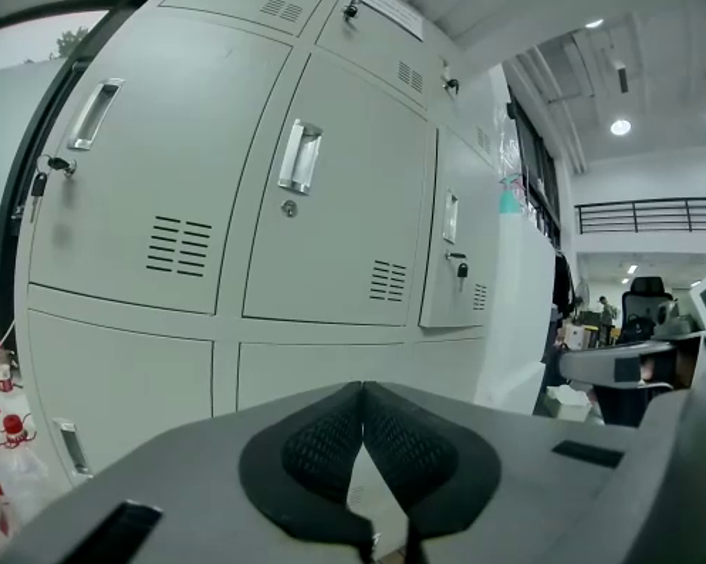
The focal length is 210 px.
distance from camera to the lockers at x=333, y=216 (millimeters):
294
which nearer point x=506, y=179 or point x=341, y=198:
point x=341, y=198
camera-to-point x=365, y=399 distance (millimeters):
100
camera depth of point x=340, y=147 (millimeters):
292
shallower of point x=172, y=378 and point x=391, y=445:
point x=391, y=445
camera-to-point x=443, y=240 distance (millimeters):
390
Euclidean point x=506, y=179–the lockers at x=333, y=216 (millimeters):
741
